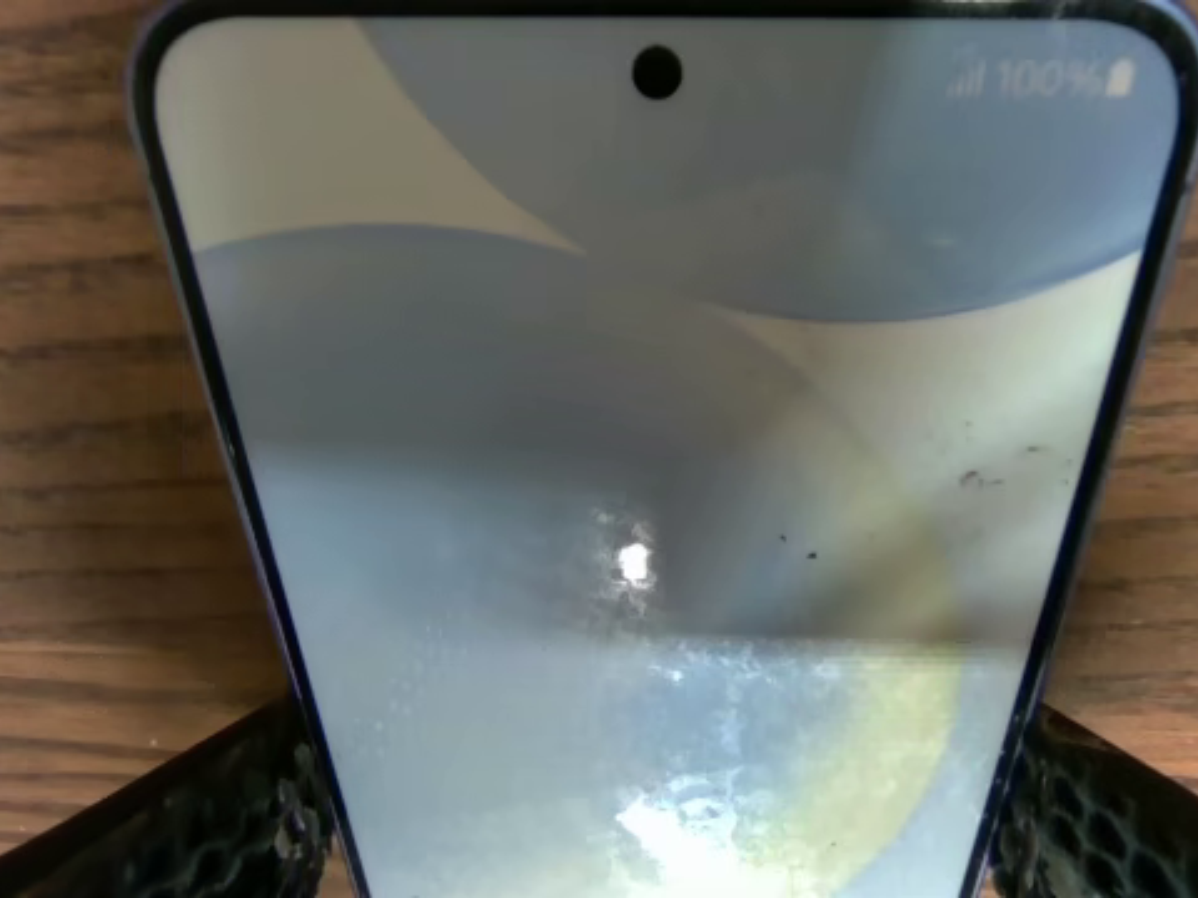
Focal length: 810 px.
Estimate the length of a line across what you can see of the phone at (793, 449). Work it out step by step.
Physical size ≈ 7.2 cm
Endpoints: (228, 449), (1109, 449)
Size in pixels = 1109 - 228 = 881 px
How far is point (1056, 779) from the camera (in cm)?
8.1
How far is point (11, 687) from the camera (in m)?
0.094
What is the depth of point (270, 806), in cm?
8.3
